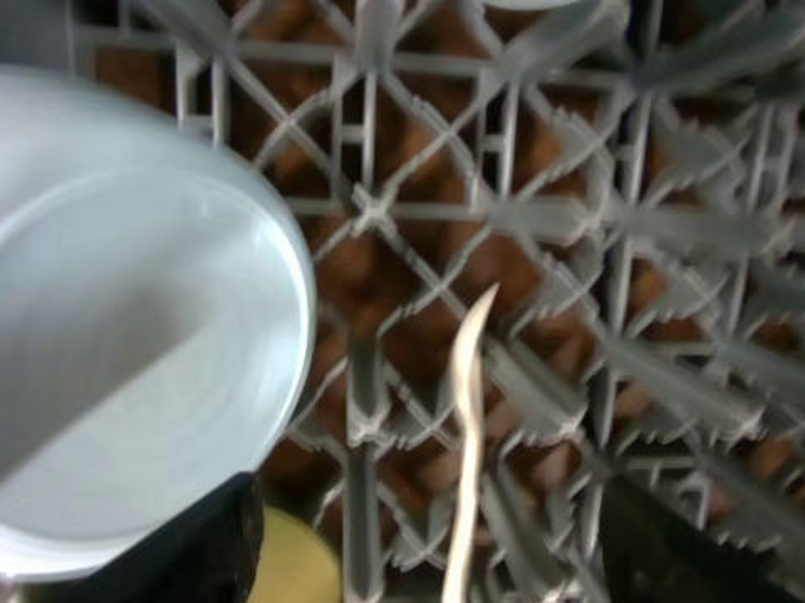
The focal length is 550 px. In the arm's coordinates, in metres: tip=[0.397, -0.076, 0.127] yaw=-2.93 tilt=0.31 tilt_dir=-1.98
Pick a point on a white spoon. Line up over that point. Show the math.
White spoon: at (470, 426)
Going straight down, the gripper lands at: (390, 380)
Gap right in the image ≈ 0.037 m
Gap up in the image ≈ -0.040 m
Image right, in the arm's axes = (cos(yaw), sin(yaw)) = (cos(-2.93), sin(-2.93)) = (-0.978, -0.210)
Image up, in the arm's axes = (-sin(yaw), cos(yaw)) = (0.210, -0.978)
Move = gap right × image right + gap up × image up = 0.037 × (-0.978, -0.210) + (-0.040) × (0.210, -0.978) = (-0.045, 0.031) m
Target = tip + move = (0.397, -0.076) + (-0.045, 0.031) = (0.352, -0.045) m
Length of the move = √((-0.045)² + 0.031²) = 0.055 m
Lined up to begin with (within 0.02 m)? 0.055 ≥ 0.02, so no
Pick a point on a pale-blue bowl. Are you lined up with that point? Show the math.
Pale-blue bowl: at (84, 335)
Going straight down, the gripper lands at: (390, 380)
Gap right in the image ≈ -0.063 m
Gap up in the image ≈ 0.026 m
Image right, in the arm's axes = (cos(yaw), sin(yaw)) = (cos(-2.93), sin(-2.93)) = (-0.978, -0.210)
Image up, in the arm's axes = (-sin(yaw), cos(yaw)) = (0.210, -0.978)
Move = gap right × image right + gap up × image up = -0.063 × (-0.978, -0.210) + 0.026 × (0.210, -0.978) = (0.067, -0.012) m
Target = tip + move = (0.397, -0.076) + (0.067, -0.012) = (0.464, -0.088) m
Length of the move = √(0.067² + (-0.012)²) = 0.068 m
Lined up (within 0.02 m)? 0.068 ≥ 0.02, so no
